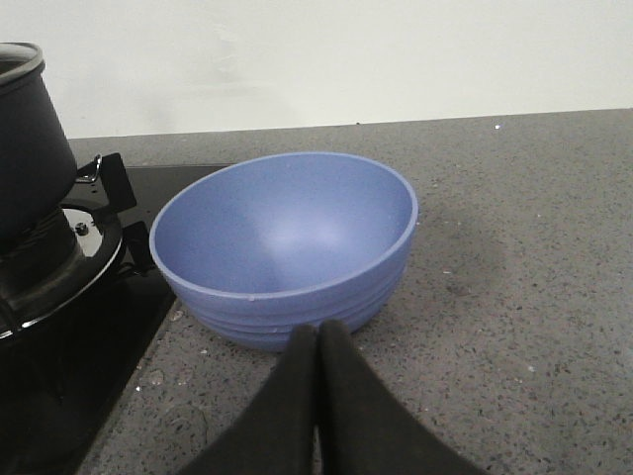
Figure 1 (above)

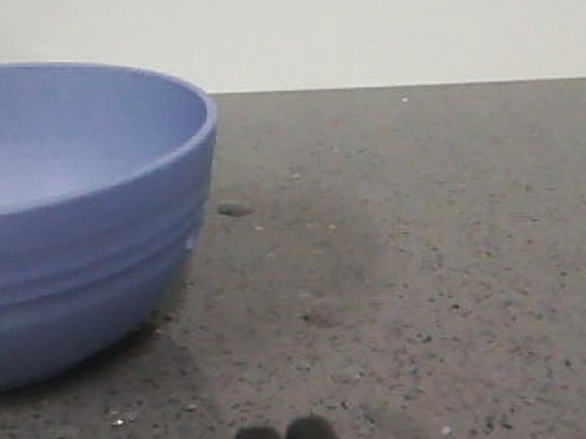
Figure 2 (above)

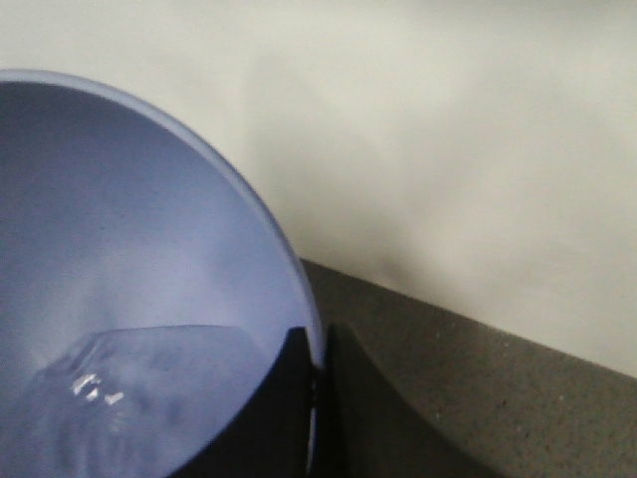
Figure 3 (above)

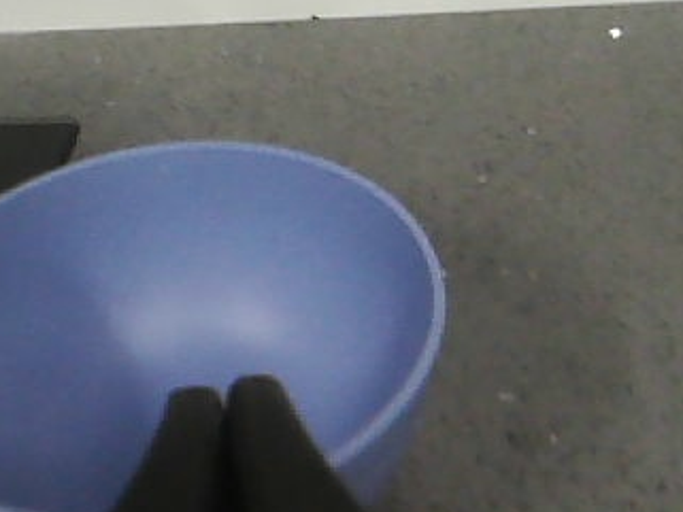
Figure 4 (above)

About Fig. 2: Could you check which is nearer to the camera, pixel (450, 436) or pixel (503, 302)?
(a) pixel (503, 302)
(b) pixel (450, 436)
b
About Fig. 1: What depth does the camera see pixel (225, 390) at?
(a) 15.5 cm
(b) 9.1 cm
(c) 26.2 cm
c
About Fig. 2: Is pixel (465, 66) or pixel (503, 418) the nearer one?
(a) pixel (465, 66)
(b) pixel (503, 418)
b
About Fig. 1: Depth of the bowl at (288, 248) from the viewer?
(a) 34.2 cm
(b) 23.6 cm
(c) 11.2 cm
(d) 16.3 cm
a
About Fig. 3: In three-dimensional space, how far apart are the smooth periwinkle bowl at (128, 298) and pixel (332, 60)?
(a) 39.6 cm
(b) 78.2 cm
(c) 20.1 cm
c
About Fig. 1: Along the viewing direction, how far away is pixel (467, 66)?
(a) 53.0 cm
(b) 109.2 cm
a
